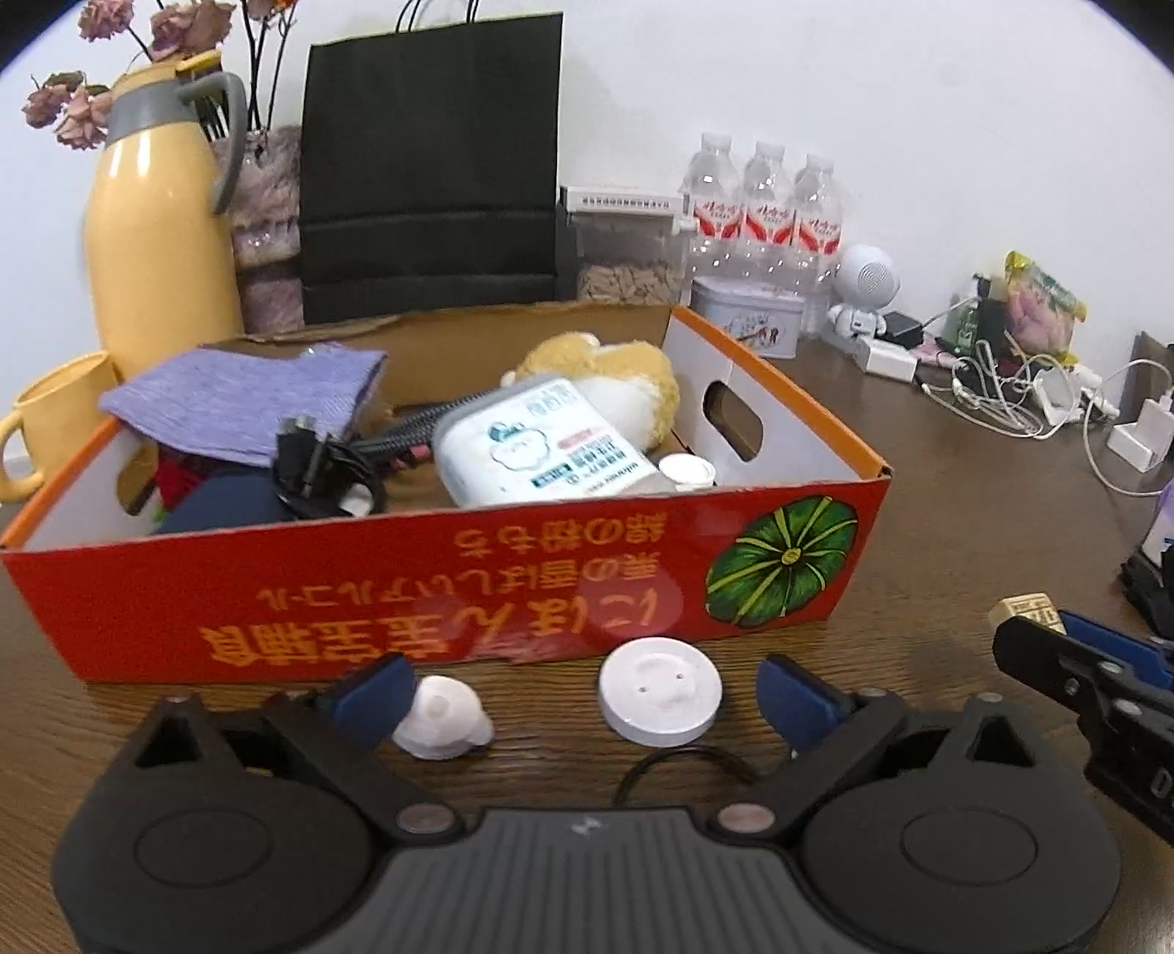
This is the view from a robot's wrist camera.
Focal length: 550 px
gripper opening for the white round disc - 4.1 cm
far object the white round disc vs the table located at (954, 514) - the table
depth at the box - 15.2 cm
